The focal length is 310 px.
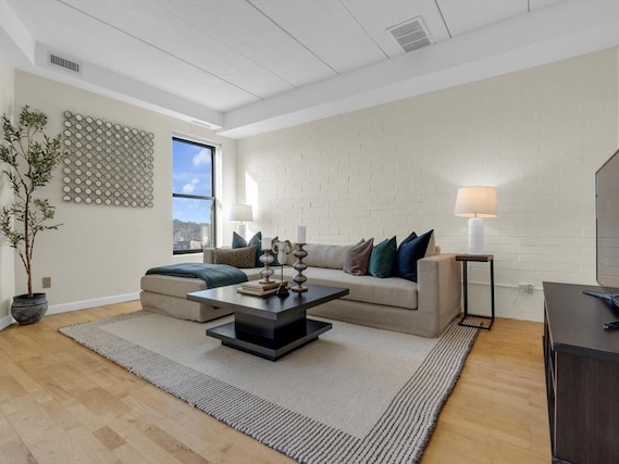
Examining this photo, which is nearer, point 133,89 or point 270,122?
point 133,89

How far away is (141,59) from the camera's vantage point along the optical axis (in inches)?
130

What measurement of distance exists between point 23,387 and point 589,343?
2733mm

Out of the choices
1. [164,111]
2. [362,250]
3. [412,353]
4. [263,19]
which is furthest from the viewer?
[164,111]

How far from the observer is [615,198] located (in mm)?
1482

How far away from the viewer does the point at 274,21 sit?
2719 millimetres

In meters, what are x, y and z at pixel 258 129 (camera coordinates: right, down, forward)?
(-0.79, -1.58, 4.87)

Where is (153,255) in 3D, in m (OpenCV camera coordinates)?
(-2.10, 0.32, 4.25)

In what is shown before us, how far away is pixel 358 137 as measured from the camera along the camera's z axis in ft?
13.4

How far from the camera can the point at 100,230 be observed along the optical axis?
373 centimetres

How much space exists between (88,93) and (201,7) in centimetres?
201

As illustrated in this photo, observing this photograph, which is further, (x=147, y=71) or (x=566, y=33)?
(x=147, y=71)

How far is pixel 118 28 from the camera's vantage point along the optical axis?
2.80 meters

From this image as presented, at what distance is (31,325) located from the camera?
290 centimetres

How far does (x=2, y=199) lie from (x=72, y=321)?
4.27 ft

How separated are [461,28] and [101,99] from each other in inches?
155

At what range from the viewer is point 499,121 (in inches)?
124

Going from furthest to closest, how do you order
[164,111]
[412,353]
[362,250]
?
[164,111] → [362,250] → [412,353]

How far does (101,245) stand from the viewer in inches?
147

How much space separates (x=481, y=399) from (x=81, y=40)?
4277 millimetres

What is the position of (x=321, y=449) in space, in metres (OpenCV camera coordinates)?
(0.05, 0.88, 1.28)

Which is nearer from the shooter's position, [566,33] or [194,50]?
[566,33]

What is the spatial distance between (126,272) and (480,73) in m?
4.57
